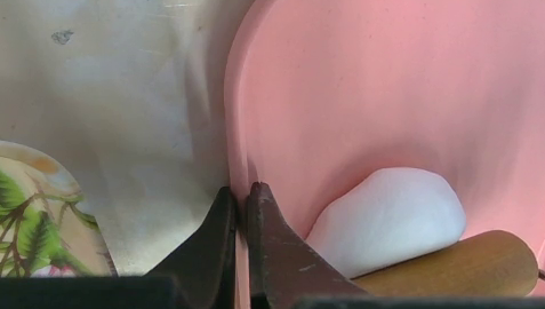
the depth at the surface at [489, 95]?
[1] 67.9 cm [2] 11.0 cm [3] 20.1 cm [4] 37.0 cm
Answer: [3]
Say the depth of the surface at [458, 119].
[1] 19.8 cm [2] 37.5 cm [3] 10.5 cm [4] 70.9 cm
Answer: [1]
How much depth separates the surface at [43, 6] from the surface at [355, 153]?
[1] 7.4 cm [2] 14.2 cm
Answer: [1]
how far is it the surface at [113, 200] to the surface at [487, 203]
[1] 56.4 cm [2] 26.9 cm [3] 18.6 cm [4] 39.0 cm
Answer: [3]
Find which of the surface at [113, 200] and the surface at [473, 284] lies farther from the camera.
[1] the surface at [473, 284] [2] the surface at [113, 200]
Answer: [1]
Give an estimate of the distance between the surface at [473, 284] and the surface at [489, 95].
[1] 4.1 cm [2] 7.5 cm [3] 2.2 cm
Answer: [2]
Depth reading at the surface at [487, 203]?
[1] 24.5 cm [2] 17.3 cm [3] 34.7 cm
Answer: [1]
